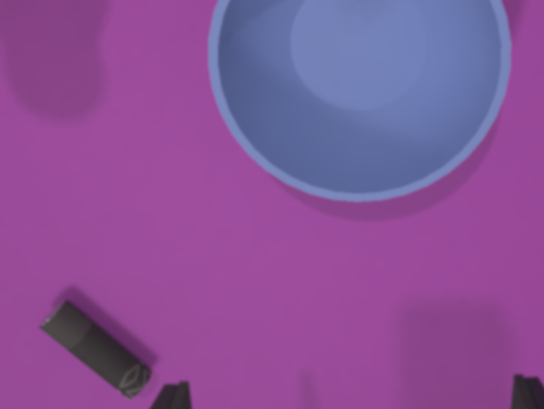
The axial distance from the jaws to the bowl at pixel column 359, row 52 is 4.5 in.
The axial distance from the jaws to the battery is 4.3 in.
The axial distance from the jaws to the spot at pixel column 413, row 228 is 4.7 in.
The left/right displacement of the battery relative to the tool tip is 4.2 in left.
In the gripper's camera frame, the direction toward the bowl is up.
